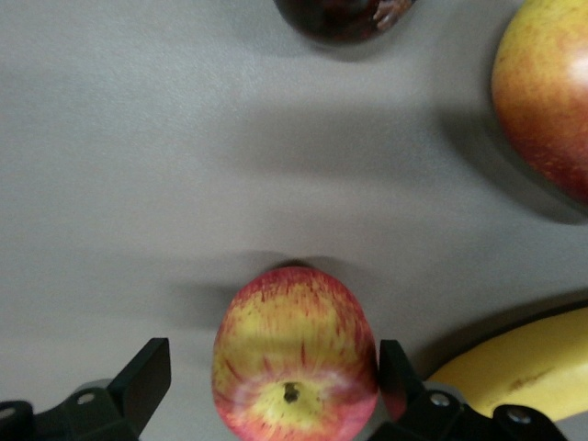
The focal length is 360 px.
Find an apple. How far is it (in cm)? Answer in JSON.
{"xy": [295, 365], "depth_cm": 12.9}
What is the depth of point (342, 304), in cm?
14.8
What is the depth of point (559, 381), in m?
0.160
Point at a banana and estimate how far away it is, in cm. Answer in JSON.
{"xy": [534, 367], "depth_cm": 16.5}
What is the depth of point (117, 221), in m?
0.184
